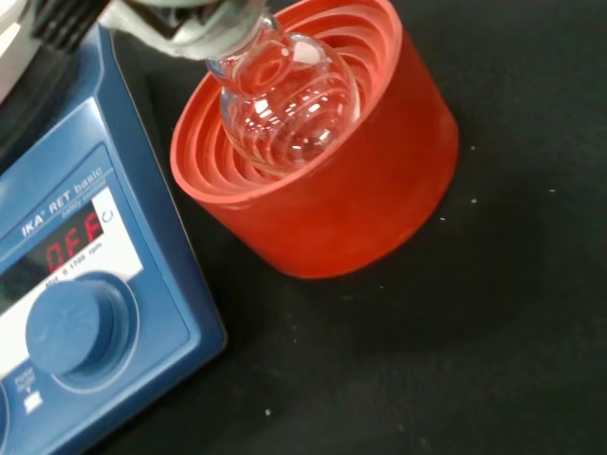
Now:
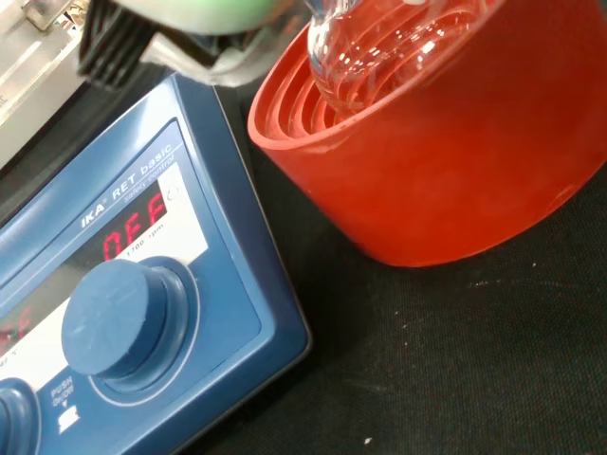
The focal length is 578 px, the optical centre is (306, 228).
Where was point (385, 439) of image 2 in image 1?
[279, 411]
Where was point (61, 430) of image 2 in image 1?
[27, 412]
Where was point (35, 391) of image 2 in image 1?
[0, 380]
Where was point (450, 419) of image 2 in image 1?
[322, 398]
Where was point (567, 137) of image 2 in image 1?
[408, 200]
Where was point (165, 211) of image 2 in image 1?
[102, 231]
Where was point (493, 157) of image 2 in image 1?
[357, 217]
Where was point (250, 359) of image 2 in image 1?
[181, 359]
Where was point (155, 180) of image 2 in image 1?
[89, 201]
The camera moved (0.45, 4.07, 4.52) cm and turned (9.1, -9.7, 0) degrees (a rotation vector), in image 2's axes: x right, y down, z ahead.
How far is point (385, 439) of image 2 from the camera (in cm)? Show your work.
Same point in image 1: (279, 411)
Lens distortion: small
Corrected for the turn = (279, 411) rotated by (-9.1, 9.7, 0) degrees = (379, 520)
Parallax in y = 520 - 439 = 81 px
Pixels from centre = 520 - 228 = 292 px
Depth = (focal length · move down - pixels from centre · move ahead) / parallax = (578 · 4.07 - 292 · 4.52) / 81 = (2352.46 - 1319.84) / 81 = 1032.62 / 81 = 12.7 cm
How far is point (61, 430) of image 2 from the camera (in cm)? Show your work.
Same point in image 1: (27, 412)
Lens distortion: small
Corrected for the turn = (27, 412) rotated by (-9.1, 9.7, 0) degrees = (126, 503)
Parallax in y = 503 - 430 = 73 px
Pixels from centre = 503 - 228 = 275 px
Depth = (focal length · move down - pixels from centre · move ahead) / parallax = (578 · 4.07 - 275 · 4.52) / 73 = (2352.46 - 1243) / 73 = 1109.46 / 73 = 15.2 cm
